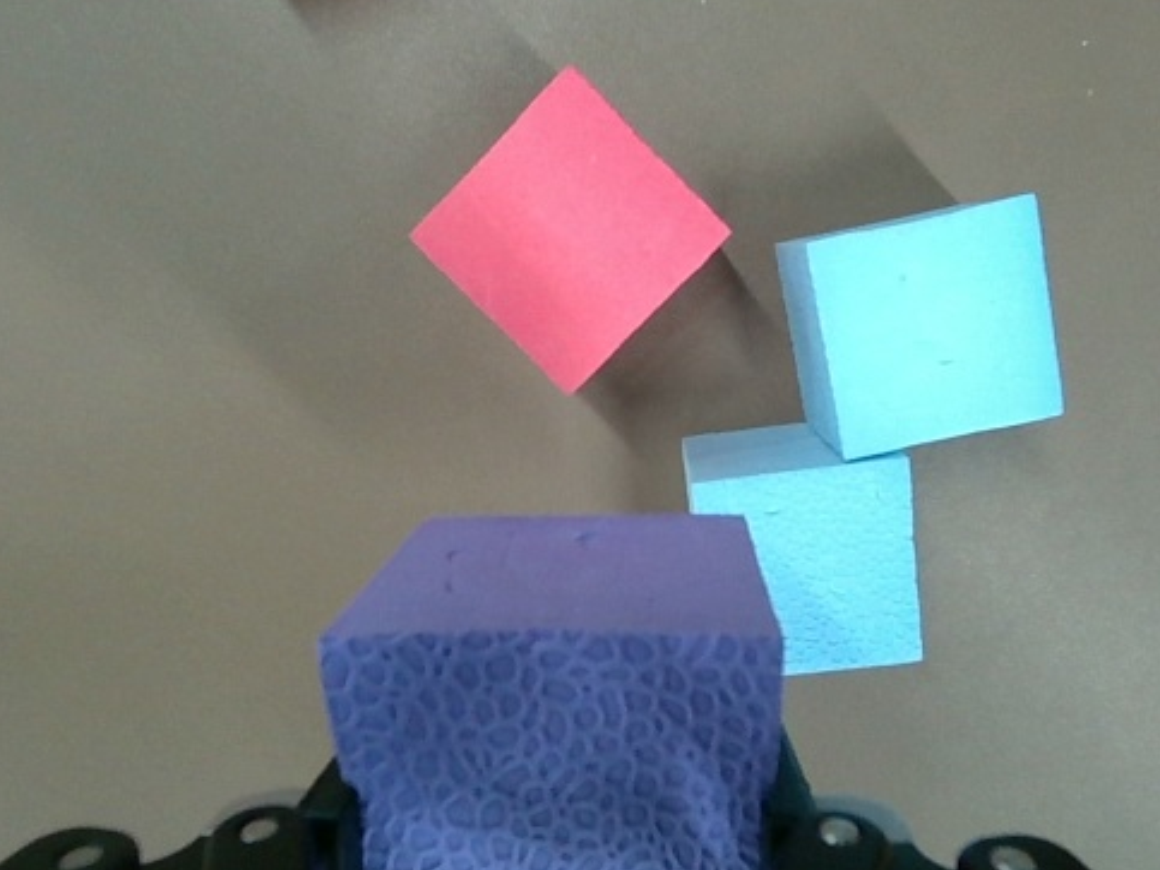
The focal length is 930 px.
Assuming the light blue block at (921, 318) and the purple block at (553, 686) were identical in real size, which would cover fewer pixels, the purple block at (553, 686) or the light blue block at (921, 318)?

The light blue block

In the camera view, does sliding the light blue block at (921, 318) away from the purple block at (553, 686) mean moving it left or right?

Right

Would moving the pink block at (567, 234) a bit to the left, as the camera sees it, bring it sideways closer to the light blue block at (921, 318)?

No

